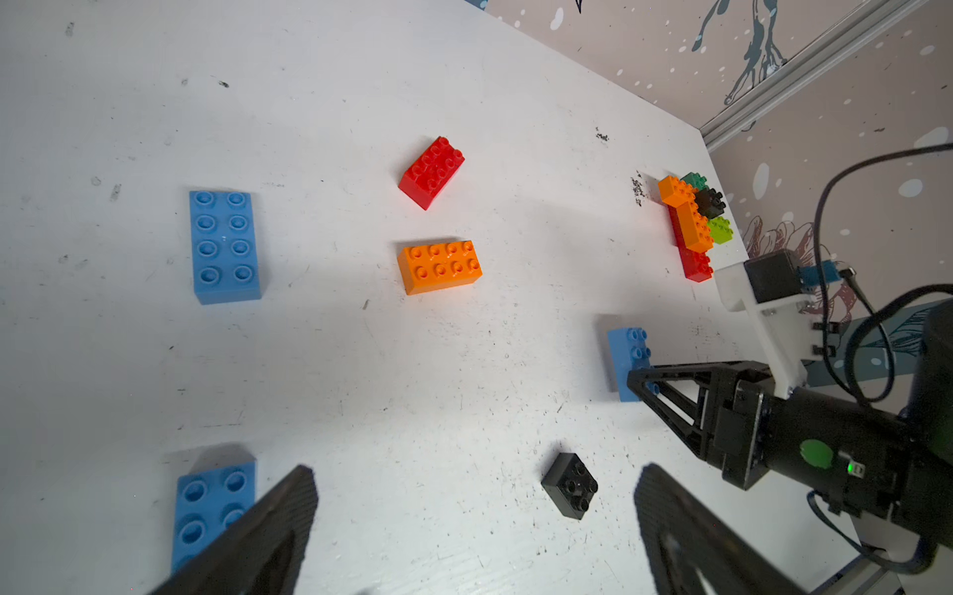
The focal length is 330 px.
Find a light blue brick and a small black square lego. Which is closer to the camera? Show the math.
Light blue brick: at (630, 350), depth ~ 31.4 cm
Small black square lego: at (571, 486), depth ~ 25.5 cm
Compare the depths: 25.5 < 31.4
Closer: small black square lego
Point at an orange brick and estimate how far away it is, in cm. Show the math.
Location: (442, 265)
Edge pixels: (401, 272), (476, 258)
Size in the image = sqrt((476 - 401)**2 + (272 - 258)**2) = 76 px
Physical size ~ 6.4 cm
Depth = focal length * physical size / size in the image = 330 * 6.4 / 76 = 27.8 cm
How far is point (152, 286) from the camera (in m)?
0.194
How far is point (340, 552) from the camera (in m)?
0.194
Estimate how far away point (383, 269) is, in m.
0.265
